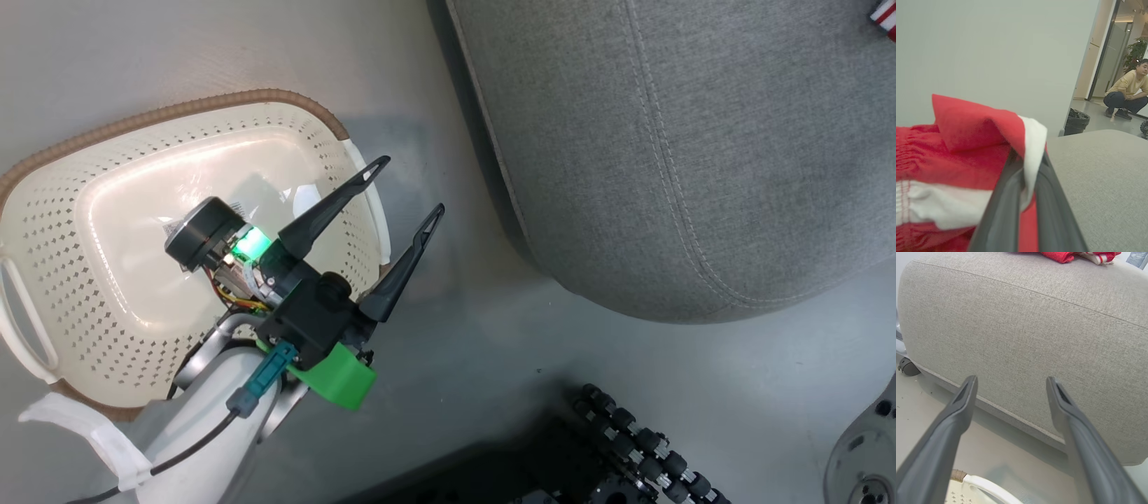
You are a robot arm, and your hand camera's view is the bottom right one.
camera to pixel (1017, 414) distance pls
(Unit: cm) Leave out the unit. 32.3
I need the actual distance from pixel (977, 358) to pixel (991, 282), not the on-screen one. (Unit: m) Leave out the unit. 0.117
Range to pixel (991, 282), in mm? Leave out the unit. 240
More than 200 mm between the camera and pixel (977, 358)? yes
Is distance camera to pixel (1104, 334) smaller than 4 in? no
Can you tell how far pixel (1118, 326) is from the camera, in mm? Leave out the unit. 211
